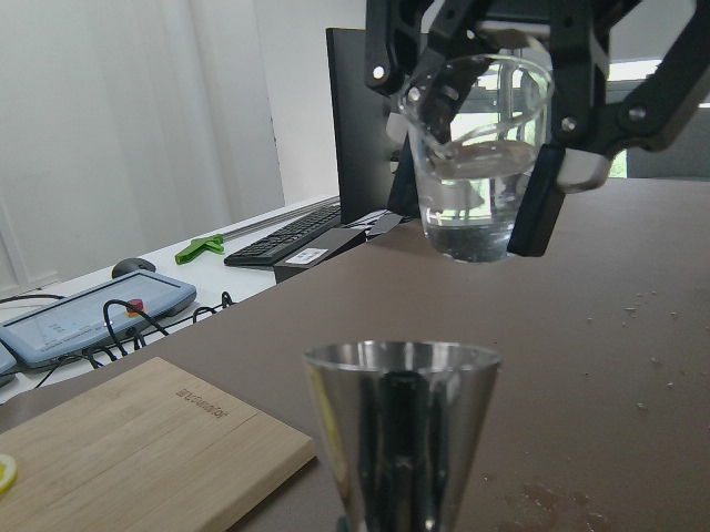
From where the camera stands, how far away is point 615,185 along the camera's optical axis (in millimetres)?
1087

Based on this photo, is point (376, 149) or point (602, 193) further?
point (602, 193)

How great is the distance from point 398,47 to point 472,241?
0.092 metres

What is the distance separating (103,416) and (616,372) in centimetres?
45.9

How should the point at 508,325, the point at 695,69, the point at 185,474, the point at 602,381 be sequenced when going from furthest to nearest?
1. the point at 508,325
2. the point at 602,381
3. the point at 185,474
4. the point at 695,69

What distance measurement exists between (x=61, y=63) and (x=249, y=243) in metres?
1.528

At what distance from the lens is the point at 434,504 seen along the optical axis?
0.359 ft

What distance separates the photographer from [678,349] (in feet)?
1.606

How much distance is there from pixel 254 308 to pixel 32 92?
6.638ft

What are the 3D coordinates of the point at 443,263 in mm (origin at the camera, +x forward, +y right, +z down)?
(767, 130, -9)

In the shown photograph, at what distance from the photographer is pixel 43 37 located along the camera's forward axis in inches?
83.10

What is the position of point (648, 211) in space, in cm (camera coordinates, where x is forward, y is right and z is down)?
(89.8, 51.0, -10.1)

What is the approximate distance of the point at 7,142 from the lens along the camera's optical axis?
207.5 centimetres

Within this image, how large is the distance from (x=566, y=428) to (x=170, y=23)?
2.429m

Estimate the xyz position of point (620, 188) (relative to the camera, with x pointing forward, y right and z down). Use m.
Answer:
(1.064, 0.547, -0.165)

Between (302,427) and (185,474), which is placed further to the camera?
(302,427)

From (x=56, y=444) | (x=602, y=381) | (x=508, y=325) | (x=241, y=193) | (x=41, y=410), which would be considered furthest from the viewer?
(x=241, y=193)

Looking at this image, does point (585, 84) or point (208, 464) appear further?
point (208, 464)

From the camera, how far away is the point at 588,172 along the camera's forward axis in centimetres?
16.6

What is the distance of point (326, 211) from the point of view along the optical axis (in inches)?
56.14

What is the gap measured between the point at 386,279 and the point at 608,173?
56.5cm

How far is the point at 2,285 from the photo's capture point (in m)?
2.154

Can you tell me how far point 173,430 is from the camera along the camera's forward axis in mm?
424
